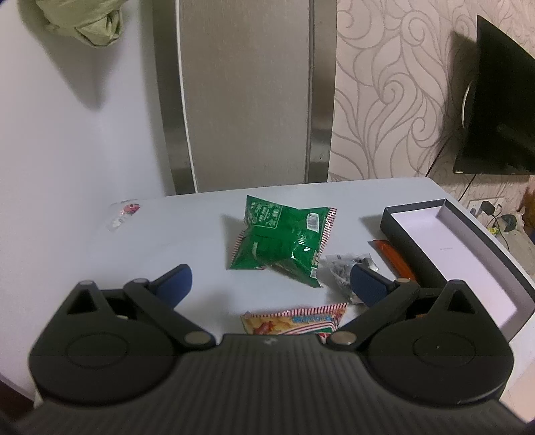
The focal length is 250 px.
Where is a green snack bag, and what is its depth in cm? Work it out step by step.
Location: (287, 237)
Edge pixels: (244, 230), (323, 247)
Apparent span = √((323 - 244)² + (247 - 230)²) = 81 px
Physical span ≈ 10.8 cm
Depth = focal length · physical span / apparent span = 250 · 10.8 / 81 = 33.3 cm
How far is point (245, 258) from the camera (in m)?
0.319
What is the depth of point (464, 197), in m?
0.798
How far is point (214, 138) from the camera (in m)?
0.539
